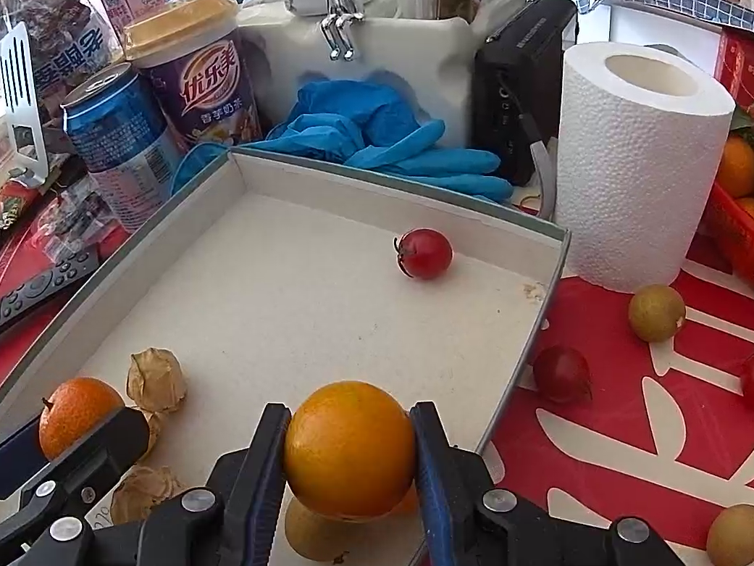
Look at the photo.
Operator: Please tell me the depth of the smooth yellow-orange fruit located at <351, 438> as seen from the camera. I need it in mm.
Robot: Looking through the camera, the smooth yellow-orange fruit located at <351, 438> is about 94 mm away.
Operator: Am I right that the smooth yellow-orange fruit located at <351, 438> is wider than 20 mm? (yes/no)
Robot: Yes
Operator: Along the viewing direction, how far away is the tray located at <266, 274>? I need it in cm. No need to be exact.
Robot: The tray located at <266, 274> appears at a camera distance of 24 cm.
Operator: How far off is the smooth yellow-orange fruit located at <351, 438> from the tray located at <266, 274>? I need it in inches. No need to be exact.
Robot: A string stretched from the tray located at <266, 274> to the smooth yellow-orange fruit located at <351, 438> would measure 6 in.
